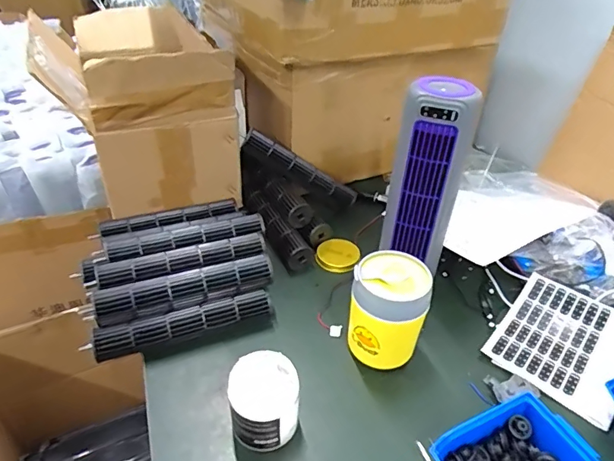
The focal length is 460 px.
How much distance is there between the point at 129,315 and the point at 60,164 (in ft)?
2.512

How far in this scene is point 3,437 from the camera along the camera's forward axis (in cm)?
99.6

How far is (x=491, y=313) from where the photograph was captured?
670mm

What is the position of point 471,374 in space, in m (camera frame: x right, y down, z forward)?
(0.211, 0.185, 0.585)

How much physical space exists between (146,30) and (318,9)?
62.4cm

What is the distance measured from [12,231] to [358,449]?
1.107 m

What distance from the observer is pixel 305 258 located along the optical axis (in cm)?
73.5

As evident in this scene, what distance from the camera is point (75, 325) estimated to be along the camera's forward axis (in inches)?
37.81

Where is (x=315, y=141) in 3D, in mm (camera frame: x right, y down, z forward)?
(17, -176, 900)

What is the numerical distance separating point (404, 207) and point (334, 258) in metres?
0.193

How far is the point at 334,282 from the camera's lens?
0.720 metres

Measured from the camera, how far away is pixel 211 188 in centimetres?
82.5

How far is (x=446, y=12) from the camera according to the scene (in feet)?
2.564

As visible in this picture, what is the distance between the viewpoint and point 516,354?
1.992 feet

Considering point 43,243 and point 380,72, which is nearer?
point 380,72

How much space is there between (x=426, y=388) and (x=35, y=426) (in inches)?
36.51

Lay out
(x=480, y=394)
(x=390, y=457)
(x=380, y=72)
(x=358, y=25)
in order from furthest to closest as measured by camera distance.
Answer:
(x=380, y=72) → (x=358, y=25) → (x=480, y=394) → (x=390, y=457)

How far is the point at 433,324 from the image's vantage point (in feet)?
2.118

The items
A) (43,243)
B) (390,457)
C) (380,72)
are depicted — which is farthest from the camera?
(43,243)

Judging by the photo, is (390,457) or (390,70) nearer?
(390,457)

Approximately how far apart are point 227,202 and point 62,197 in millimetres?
603

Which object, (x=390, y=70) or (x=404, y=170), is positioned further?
(x=390, y=70)

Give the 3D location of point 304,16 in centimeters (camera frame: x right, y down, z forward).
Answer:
(-0.4, -32.7, 69.8)
